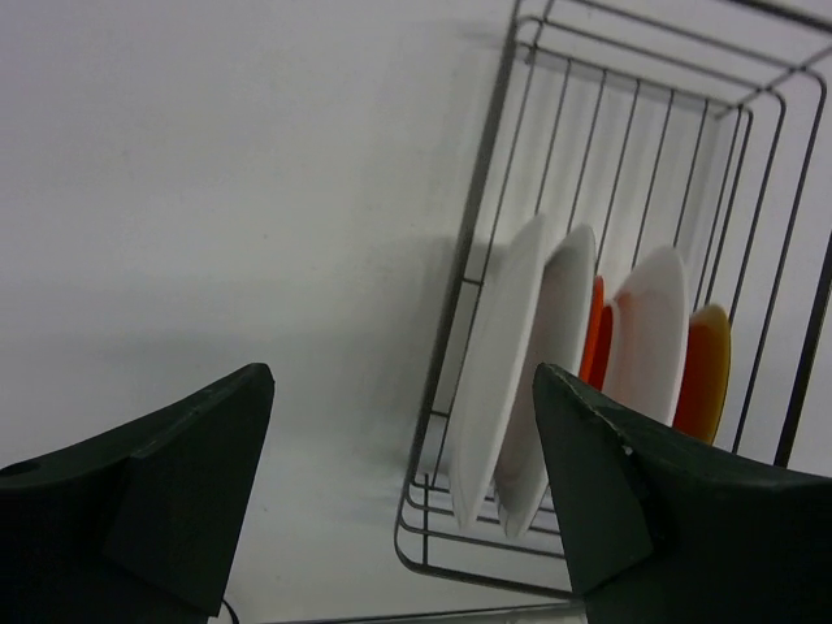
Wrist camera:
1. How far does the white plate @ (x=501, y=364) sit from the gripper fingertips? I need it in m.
0.093 m
